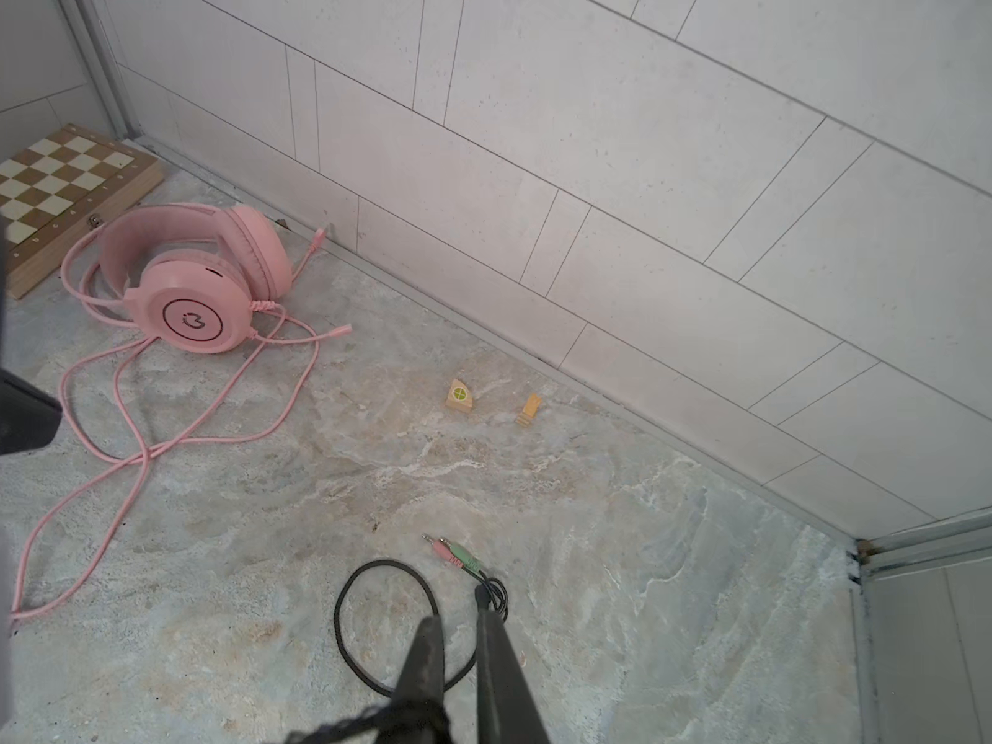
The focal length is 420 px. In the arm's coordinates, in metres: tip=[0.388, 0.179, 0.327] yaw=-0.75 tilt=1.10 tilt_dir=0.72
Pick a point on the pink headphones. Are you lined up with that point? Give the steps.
Pink headphones: pixel (194, 277)
Where the gripper would land if lowered vertically: (377, 698)
Gap right in the image ≈ -0.207 m
Gap up in the image ≈ 0.305 m
Image right, in the arm's axes = (cos(yaw), sin(yaw)) = (cos(-0.75), sin(-0.75)) = (0.732, -0.682)
Image up, in the arm's axes = (-sin(yaw), cos(yaw)) = (0.682, 0.732)
Move = gap right × image right + gap up × image up = -0.207 × (0.732, -0.682) + 0.305 × (0.682, 0.732) = (0.056, 0.364) m
Goal = tip + move = (0.388, 0.179) + (0.056, 0.364) = (0.444, 0.543) m
Length of the move = √(0.056² + 0.364²) = 0.368 m
Lined up (within 0.02 m)? 0.368 ≥ 0.02, so no
